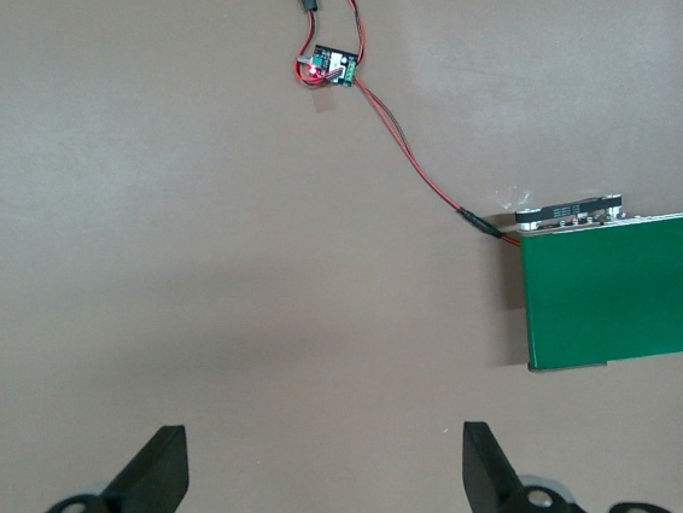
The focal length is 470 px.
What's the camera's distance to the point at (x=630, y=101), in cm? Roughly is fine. 51 cm
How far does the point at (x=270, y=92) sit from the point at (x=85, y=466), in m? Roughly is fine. 0.55 m
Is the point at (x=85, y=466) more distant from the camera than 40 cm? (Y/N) Y
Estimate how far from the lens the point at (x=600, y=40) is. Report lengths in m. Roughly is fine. 0.50 m
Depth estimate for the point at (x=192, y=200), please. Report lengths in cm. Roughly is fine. 56 cm
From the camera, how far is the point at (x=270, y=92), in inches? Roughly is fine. 21 in
